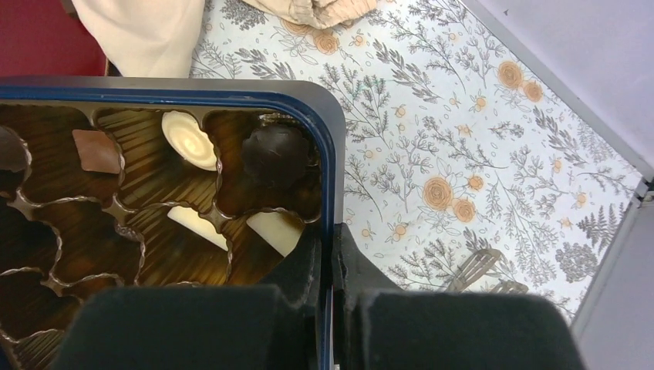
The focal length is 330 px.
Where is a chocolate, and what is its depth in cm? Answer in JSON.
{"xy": [275, 146], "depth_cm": 15.1}
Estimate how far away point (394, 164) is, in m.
0.388
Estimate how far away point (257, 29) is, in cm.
36.9
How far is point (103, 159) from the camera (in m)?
0.163
